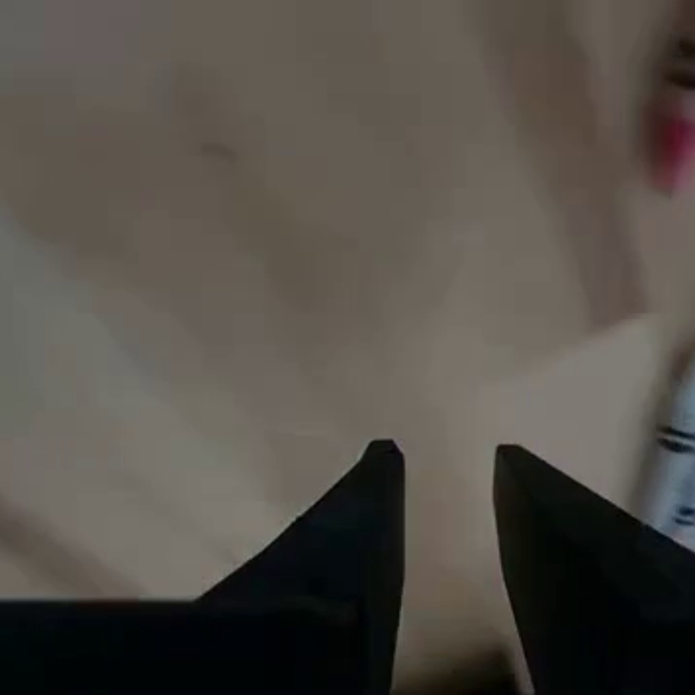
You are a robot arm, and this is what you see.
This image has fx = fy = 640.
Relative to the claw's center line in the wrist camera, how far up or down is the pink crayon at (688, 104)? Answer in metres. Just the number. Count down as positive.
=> -0.057
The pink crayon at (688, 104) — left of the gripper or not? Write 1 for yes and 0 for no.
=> 0
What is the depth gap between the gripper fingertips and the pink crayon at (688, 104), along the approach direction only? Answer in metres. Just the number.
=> 0.018
